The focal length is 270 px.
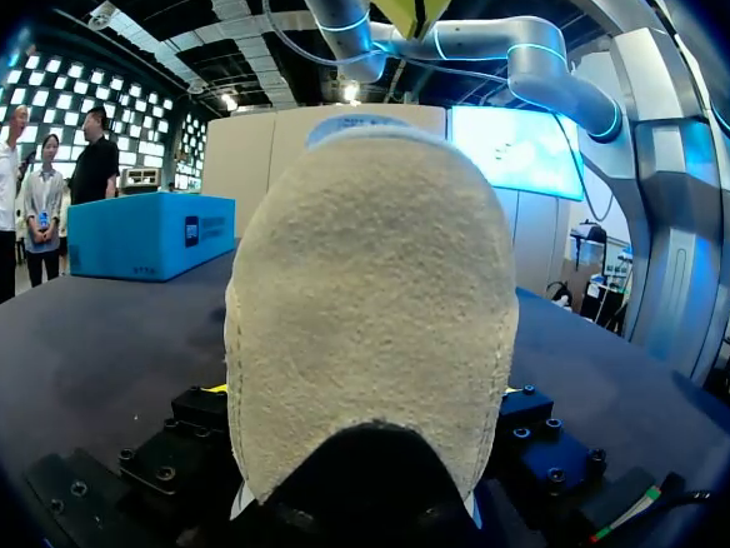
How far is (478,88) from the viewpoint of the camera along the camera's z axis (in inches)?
149.77

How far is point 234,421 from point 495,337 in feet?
0.203

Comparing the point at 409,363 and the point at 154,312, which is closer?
the point at 409,363

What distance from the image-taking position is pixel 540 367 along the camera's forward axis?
7.23 inches

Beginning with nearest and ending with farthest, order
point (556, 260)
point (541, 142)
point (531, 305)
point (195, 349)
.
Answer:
point (195, 349) → point (531, 305) → point (541, 142) → point (556, 260)

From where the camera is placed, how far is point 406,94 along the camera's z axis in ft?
15.229

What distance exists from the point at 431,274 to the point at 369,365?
21 mm

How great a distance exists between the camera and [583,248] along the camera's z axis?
2103 mm

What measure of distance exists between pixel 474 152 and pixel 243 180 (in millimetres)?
2072

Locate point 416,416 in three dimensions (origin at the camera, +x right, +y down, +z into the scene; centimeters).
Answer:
(1.0, 2.8, 4.6)

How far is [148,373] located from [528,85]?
2.027 ft

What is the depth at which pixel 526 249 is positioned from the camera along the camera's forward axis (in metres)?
2.240

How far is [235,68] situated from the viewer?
3590 millimetres

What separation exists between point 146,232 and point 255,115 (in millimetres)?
2461

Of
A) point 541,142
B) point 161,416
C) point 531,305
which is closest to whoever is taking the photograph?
point 161,416

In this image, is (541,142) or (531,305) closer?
(531,305)

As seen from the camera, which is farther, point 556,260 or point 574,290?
point 556,260

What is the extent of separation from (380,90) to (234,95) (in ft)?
11.315

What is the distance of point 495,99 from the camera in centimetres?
392.4

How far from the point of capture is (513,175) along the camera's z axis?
1578 millimetres

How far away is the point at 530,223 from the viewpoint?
216.9cm

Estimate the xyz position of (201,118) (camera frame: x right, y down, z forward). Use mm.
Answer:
(-4186, -4009, 4961)

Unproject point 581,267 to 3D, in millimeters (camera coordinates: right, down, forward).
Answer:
(2258, -74, 2070)
